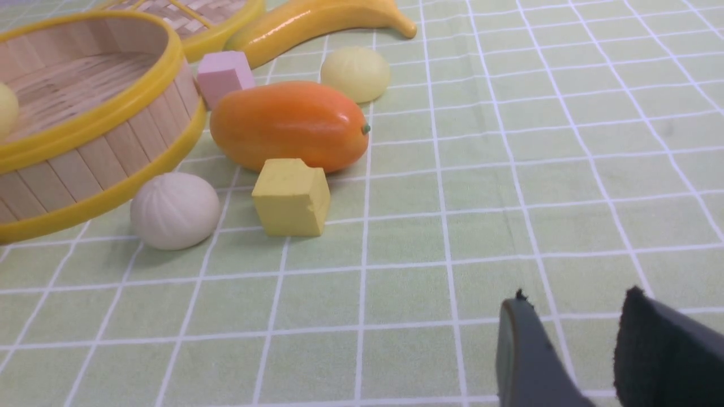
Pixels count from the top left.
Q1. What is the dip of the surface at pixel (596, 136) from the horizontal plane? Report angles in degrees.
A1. ~0 degrees

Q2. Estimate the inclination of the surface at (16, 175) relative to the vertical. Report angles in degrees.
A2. ~1 degree

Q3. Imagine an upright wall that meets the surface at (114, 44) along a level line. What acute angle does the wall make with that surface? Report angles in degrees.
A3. ~0 degrees

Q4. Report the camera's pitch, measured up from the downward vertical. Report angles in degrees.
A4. ~48 degrees

